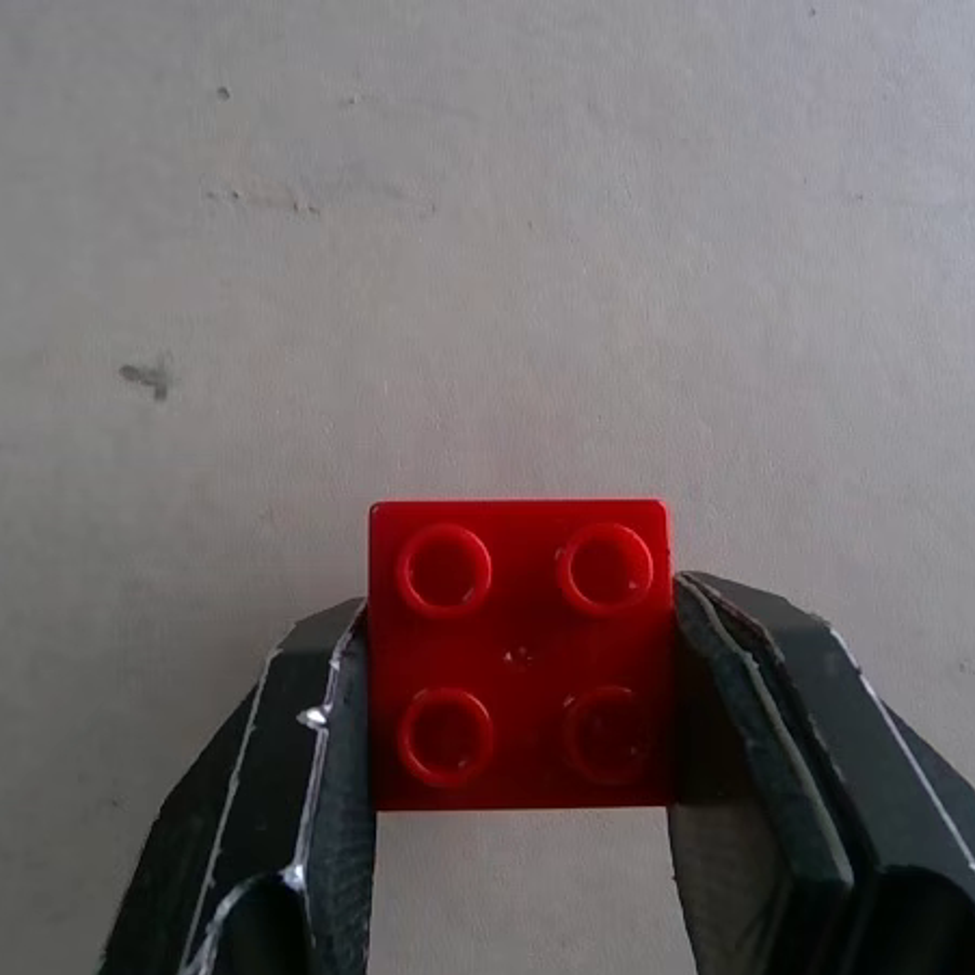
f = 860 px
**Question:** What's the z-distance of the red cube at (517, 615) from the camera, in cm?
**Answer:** 8.4 cm

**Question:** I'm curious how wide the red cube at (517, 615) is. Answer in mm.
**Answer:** 29 mm

